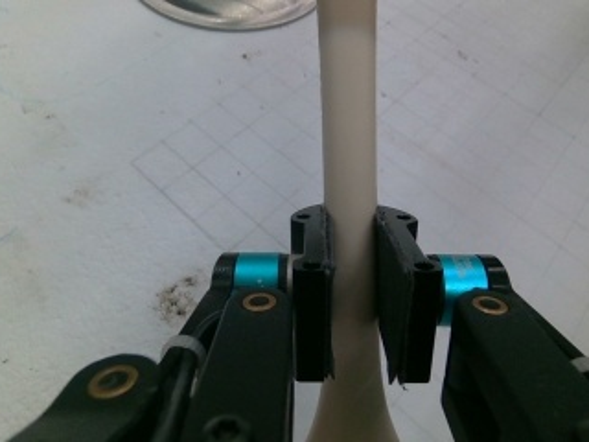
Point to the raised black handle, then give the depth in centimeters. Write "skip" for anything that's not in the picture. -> skip
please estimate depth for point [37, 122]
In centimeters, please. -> 21.5
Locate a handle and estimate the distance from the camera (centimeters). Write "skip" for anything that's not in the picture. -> [346, 166], 9.5 centimeters
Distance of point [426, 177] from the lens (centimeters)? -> 21.4
